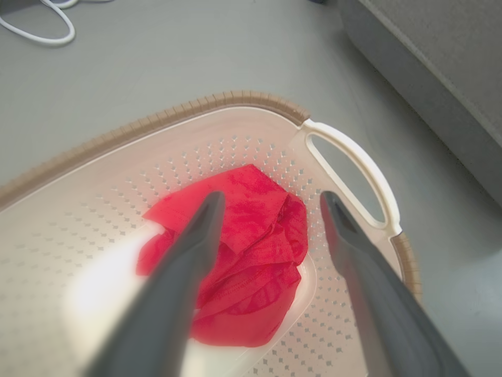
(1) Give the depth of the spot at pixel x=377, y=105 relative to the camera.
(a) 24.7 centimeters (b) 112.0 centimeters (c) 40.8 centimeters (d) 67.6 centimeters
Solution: (c) 40.8 centimeters
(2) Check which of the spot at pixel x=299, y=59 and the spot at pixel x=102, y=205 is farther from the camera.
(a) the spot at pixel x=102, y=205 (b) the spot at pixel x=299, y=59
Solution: (b) the spot at pixel x=299, y=59
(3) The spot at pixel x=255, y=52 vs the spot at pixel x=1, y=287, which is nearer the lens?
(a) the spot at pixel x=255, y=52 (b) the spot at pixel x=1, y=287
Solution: (b) the spot at pixel x=1, y=287
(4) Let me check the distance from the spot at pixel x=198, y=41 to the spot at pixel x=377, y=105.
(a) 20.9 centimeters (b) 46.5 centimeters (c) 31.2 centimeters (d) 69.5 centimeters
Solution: (c) 31.2 centimeters
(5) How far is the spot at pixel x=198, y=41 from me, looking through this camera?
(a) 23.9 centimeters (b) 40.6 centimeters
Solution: (b) 40.6 centimeters
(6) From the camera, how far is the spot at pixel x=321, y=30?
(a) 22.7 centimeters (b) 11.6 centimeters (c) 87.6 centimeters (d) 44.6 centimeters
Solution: (d) 44.6 centimeters
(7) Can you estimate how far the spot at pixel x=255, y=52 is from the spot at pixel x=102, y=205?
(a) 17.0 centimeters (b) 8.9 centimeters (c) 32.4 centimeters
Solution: (c) 32.4 centimeters
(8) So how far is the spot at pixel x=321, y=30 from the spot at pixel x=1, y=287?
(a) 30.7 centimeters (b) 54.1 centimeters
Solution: (b) 54.1 centimeters
